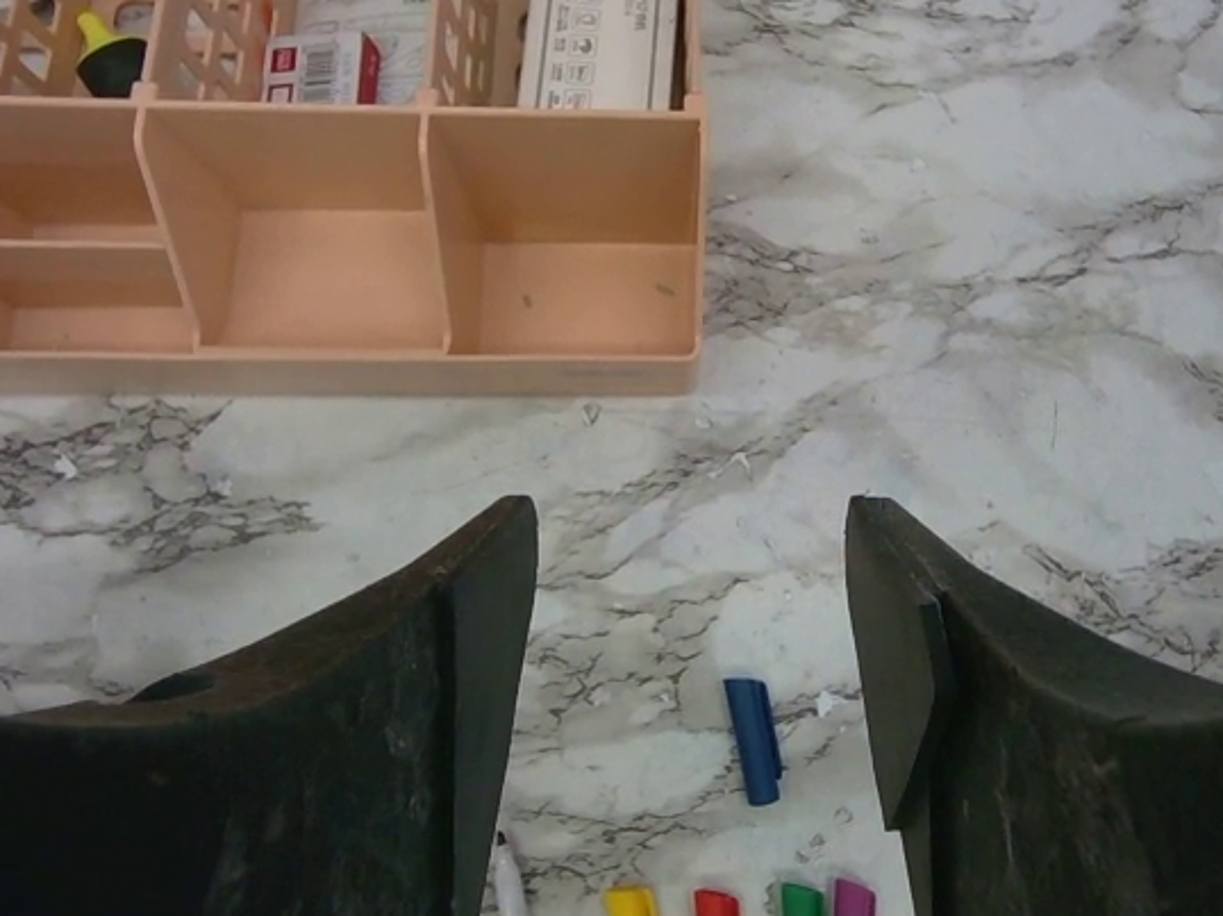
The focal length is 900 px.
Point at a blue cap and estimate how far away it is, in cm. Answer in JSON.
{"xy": [751, 705], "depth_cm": 29.9}
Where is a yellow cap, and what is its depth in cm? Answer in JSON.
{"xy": [628, 905], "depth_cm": 28.3}
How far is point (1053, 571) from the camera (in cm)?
33.0
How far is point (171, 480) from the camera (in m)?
0.313
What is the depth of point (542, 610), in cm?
31.2
